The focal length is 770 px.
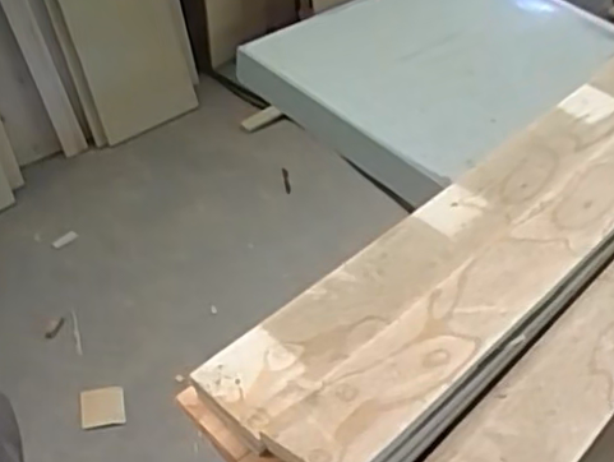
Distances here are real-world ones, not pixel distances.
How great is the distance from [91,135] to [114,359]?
71.6cm

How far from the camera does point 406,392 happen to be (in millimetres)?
671

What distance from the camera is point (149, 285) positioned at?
1.93m

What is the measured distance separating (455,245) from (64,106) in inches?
53.56

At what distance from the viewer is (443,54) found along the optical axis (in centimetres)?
140.6

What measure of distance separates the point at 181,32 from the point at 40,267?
2.720ft

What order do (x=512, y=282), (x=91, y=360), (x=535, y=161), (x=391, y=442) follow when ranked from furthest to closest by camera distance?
1. (x=91, y=360)
2. (x=535, y=161)
3. (x=512, y=282)
4. (x=391, y=442)

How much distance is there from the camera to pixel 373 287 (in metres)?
0.80

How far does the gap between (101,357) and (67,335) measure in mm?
115

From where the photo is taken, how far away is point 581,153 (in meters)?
1.05

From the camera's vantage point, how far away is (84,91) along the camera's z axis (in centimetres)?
193.3

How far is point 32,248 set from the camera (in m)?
1.96

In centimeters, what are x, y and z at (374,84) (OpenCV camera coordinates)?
(12.5, -27.1, 142.1)

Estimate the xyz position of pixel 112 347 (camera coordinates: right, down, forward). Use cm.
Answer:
(-45.4, 27.4, 178.4)

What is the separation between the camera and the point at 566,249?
850 millimetres

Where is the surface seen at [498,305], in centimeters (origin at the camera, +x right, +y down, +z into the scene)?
(18.8, 7.3, 76.1)

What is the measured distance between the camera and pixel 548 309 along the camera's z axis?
784 millimetres

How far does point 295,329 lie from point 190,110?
1.84m

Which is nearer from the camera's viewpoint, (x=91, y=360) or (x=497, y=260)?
(x=497, y=260)

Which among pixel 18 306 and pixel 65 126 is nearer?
pixel 18 306

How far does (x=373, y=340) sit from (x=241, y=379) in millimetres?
133

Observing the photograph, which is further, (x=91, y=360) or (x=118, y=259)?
(x=118, y=259)

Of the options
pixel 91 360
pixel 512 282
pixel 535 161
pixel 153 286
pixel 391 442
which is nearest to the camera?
pixel 391 442
